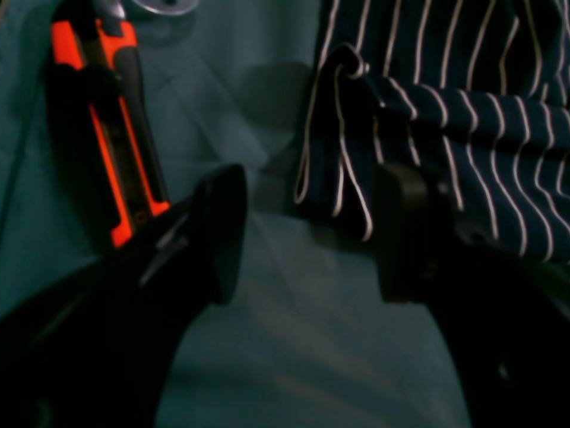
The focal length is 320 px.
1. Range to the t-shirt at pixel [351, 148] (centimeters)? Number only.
21.6
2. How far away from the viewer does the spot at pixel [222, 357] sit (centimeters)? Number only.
18.5
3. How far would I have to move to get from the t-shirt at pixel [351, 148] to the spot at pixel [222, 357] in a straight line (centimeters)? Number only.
15.2
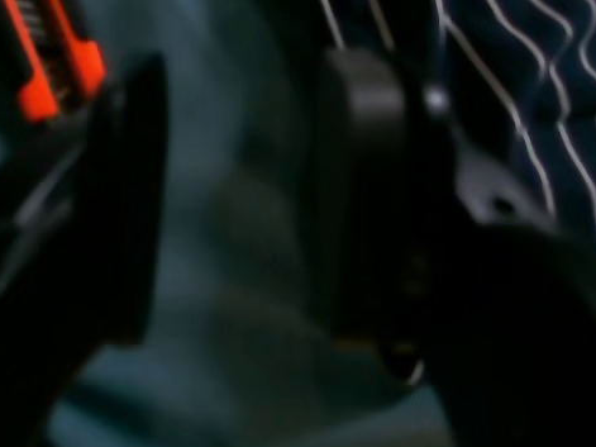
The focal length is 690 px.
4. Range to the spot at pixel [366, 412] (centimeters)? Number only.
26.7
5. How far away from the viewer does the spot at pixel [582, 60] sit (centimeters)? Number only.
33.6
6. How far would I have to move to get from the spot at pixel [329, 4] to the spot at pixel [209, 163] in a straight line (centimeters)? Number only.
8.2
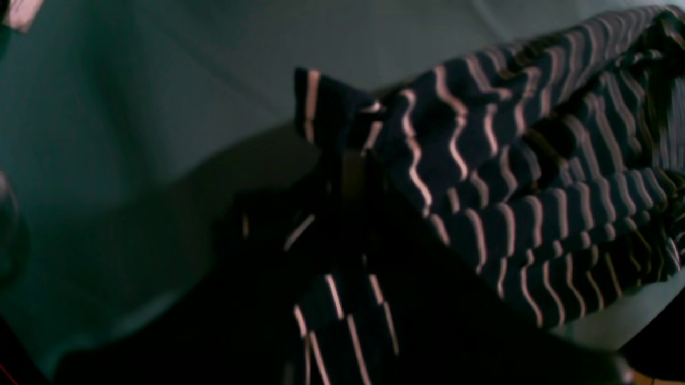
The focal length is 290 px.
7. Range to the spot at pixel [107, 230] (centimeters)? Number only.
14.9
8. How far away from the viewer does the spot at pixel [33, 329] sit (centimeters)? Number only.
14.1
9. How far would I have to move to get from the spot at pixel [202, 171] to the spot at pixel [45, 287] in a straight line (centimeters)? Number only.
9.3
